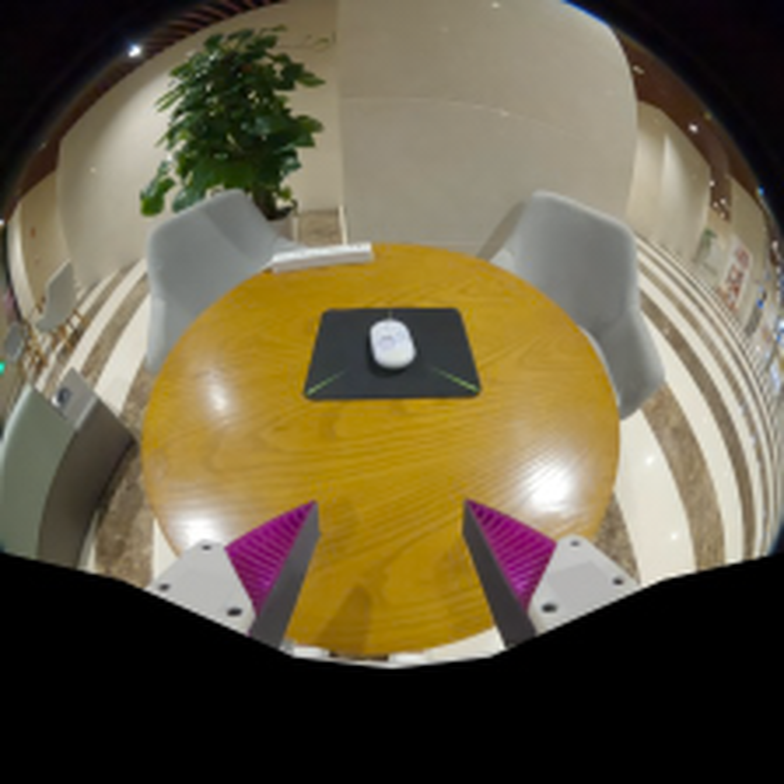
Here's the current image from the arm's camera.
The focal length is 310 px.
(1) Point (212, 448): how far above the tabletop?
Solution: 0.000 m
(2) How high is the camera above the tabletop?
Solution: 0.335 m
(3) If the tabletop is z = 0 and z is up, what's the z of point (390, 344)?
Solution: 0.030 m
